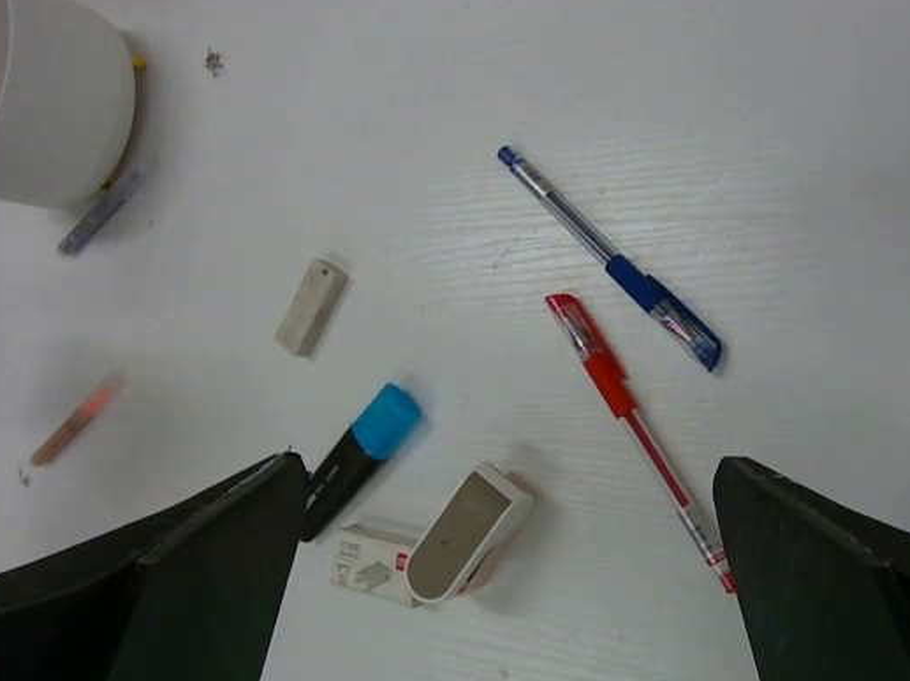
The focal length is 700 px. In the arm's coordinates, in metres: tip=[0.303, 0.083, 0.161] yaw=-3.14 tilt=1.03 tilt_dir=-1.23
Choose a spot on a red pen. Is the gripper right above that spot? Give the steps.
Red pen: pixel (569, 312)
Where the gripper would land: (695, 450)
Gap right in the image ≈ -0.054 m
Gap up in the image ≈ 0.061 m
Image right, in the arm's axes = (cos(yaw), sin(yaw)) = (cos(-3.14), sin(-3.14)) = (-1.000, -0.002)
Image up, in the arm's axes = (-sin(yaw), cos(yaw)) = (0.002, -1.000)
Move = gap right * image right + gap up * image up = -0.054 * (-1.000, -0.002) + 0.061 * (0.002, -1.000) = (0.054, -0.061) m
Target = tip + move = (0.303, 0.083) + (0.054, -0.061) = (0.357, 0.022) m
Length of the move = sqrt(0.054^2 + (-0.061)^2) = 0.081 m
Lined up (within 0.02 m)? 0.081 >= 0.02, so no
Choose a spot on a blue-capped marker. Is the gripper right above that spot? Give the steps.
Blue-capped marker: pixel (393, 414)
Where the gripper would land: (695, 450)
Gap right in the image ≈ -0.147 m
Gap up in the image ≈ 0.016 m
Image right, in the arm's axes = (cos(yaw), sin(yaw)) = (cos(-3.14), sin(-3.14)) = (-1.000, -0.002)
Image up, in the arm's axes = (-sin(yaw), cos(yaw)) = (0.002, -1.000)
Move = gap right * image right + gap up * image up = -0.147 * (-1.000, -0.002) + 0.016 * (0.002, -1.000) = (0.147, -0.016) m
Target = tip + move = (0.303, 0.083) + (0.147, -0.016) = (0.450, 0.067) m
Length of the move = sqrt(0.147^2 + (-0.016)^2) = 0.148 m
Lined up (within 0.02 m)? 0.148 >= 0.02, so no
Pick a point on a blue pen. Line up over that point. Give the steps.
Blue pen: pixel (646, 291)
Where the gripper would land: (695, 450)
Gap right in the image ≈ -0.017 m
Gap up in the image ≈ 0.067 m
Image right, in the arm's axes = (cos(yaw), sin(yaw)) = (cos(-3.14), sin(-3.14)) = (-1.000, -0.002)
Image up, in the arm's axes = (-sin(yaw), cos(yaw)) = (0.002, -1.000)
Move = gap right * image right + gap up * image up = -0.017 * (-1.000, -0.002) + 0.067 * (0.002, -1.000) = (0.017, -0.067) m
Target = tip + move = (0.303, 0.083) + (0.017, -0.067) = (0.320, 0.016) m
Length of the move = sqrt(0.017^2 + (-0.067)^2) = 0.069 m
Lined up before the move (within 0.02 m)? 0.069 >= 0.02, so no
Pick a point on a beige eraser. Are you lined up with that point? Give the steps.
Beige eraser: pixel (322, 285)
Where the gripper would land: (695, 450)
Gap right in the image ≈ -0.200 m
Gap up in the image ≈ 0.088 m
Image right, in the arm's axes = (cos(yaw), sin(yaw)) = (cos(-3.14), sin(-3.14)) = (-1.000, -0.002)
Image up, in the arm's axes = (-sin(yaw), cos(yaw)) = (0.002, -1.000)
Move = gap right * image right + gap up * image up = -0.200 * (-1.000, -0.002) + 0.088 * (0.002, -1.000) = (0.200, -0.088) m
Target = tip + move = (0.303, 0.083) + (0.200, -0.088) = (0.503, -0.005) m
Length of the move = sqrt(0.200^2 + (-0.088)^2) = 0.219 m
Lined up (within 0.02 m)? 0.219 >= 0.02, so no
